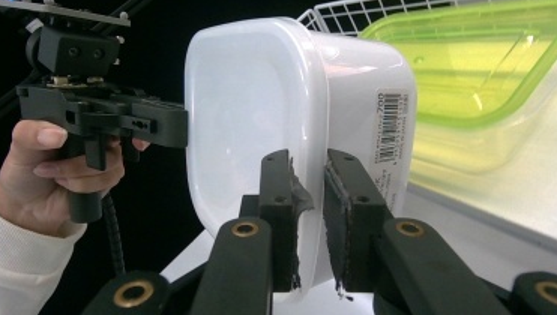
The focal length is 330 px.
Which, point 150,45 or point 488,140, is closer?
point 488,140

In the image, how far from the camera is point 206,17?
1124 mm

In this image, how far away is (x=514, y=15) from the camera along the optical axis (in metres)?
0.199

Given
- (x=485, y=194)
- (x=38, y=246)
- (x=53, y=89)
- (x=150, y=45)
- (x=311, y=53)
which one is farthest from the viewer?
(x=150, y=45)

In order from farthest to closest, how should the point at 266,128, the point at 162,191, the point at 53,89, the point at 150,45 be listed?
the point at 162,191 > the point at 150,45 > the point at 53,89 > the point at 266,128

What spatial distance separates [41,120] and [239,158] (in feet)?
0.505

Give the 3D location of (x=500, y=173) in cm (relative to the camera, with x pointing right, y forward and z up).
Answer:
(12.5, 18.2, -0.9)

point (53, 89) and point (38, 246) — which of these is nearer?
point (53, 89)

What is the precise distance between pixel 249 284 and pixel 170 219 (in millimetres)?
1374

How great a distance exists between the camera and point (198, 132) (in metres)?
0.204

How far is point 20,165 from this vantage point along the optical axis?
250mm

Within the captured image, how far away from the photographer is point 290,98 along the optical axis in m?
0.108

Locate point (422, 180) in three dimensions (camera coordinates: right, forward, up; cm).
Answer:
(9.1, 20.4, -1.5)

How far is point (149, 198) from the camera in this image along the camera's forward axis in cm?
125.8

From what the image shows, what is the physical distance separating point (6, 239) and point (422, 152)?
34.3 centimetres

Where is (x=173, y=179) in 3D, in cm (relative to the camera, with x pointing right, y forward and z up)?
(-41.4, 128.7, -8.6)

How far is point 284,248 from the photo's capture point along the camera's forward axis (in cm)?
7.3

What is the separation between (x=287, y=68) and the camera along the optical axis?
10.9 centimetres

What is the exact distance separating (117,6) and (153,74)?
0.218 meters

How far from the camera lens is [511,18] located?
7.92 inches

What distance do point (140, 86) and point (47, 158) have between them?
35.64 inches

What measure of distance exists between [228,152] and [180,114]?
0.048 metres

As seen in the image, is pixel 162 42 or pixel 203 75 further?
pixel 162 42
